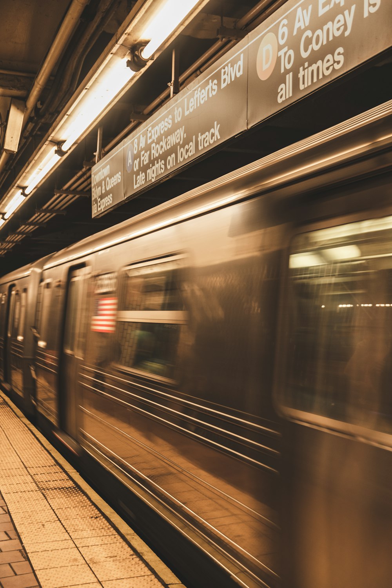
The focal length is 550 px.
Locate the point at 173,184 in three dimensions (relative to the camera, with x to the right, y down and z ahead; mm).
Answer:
(-401, -1923, 9547)

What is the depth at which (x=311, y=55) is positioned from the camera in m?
2.69

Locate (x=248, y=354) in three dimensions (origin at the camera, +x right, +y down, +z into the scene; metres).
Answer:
(0.26, 0.30, 2.66)

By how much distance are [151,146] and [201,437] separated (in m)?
2.53

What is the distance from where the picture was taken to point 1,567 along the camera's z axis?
11.2 ft

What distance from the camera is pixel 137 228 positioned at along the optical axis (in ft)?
14.2

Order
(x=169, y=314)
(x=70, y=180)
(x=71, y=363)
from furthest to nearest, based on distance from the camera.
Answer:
(x=70, y=180) → (x=71, y=363) → (x=169, y=314)

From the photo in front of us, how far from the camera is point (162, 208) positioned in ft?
13.1

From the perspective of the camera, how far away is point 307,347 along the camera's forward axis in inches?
89.4

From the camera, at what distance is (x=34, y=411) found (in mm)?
8414

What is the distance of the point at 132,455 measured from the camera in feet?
13.7

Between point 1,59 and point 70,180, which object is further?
point 70,180

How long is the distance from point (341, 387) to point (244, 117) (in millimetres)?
1900

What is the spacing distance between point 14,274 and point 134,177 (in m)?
6.57

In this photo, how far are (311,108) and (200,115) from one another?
2.74 m

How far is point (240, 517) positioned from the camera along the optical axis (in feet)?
8.74

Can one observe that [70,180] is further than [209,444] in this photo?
Yes

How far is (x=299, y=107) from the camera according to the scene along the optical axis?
601 cm

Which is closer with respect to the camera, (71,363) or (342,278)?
(342,278)

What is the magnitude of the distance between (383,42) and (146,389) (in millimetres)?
2582

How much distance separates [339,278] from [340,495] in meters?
0.81

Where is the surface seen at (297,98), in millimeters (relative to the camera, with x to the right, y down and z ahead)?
(525, -1010, 2826)

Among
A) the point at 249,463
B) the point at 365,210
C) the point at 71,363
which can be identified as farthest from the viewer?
the point at 71,363
